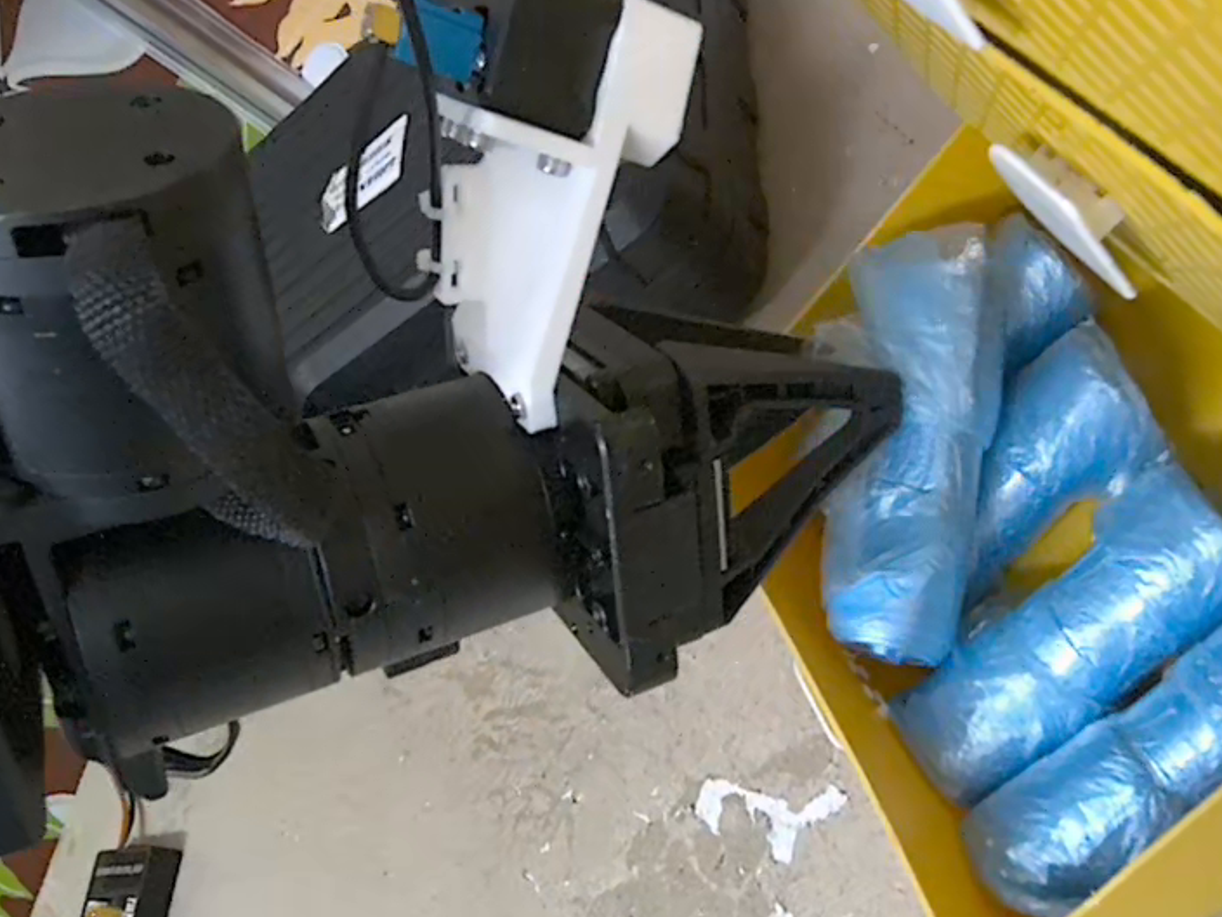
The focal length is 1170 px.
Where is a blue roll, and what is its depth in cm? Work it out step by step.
Pixel: (1038, 672)
Edges: (917, 754), (1219, 515)
Size in the image = sqrt((1219 - 917)^2 + (754 - 515)^2) = 385 px
Real size ≈ 9.4 cm
Distance = focal length * real size / size in the image = 1170 * 9.4 / 385 = 28.6 cm
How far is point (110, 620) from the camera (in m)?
0.228
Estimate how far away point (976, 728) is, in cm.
30.4
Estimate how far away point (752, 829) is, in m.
0.384
